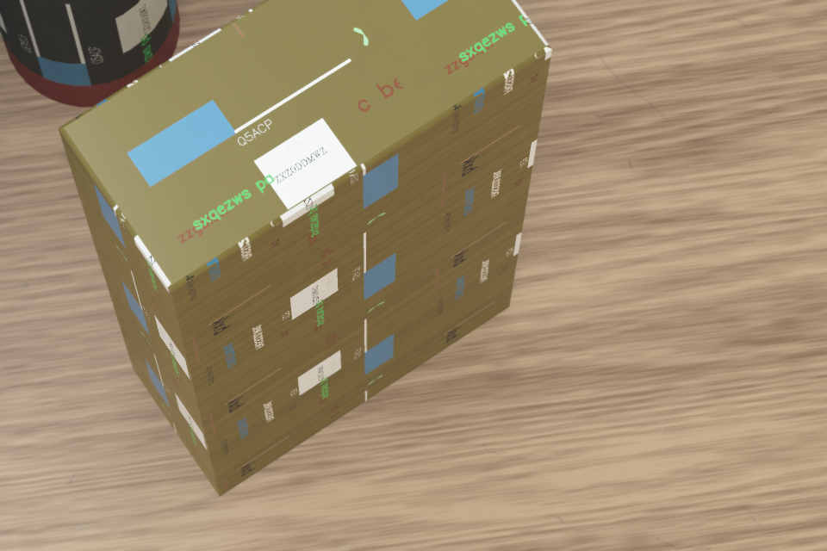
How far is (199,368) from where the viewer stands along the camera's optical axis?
549 millimetres

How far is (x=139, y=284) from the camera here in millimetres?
537

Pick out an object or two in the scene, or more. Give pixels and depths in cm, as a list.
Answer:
- box [310,208]: 50.4 cm

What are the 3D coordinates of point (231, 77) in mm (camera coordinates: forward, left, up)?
(508, 34, 38)

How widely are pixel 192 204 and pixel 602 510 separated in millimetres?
192

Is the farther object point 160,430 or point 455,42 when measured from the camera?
point 160,430

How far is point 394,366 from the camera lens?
649 millimetres

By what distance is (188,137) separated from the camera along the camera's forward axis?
504mm

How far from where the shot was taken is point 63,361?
66.5 cm

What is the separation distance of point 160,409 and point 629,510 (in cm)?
11.7

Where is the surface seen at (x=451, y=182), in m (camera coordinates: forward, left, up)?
(0.546, -0.008, 0.019)

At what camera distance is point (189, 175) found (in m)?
0.501

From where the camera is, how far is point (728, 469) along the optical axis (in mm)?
659

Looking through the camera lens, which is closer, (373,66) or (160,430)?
(373,66)

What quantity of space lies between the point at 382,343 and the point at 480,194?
0.228 feet

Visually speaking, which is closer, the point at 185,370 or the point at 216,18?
the point at 185,370

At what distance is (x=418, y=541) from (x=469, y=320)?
0.055 meters

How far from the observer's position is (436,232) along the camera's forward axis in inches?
22.46
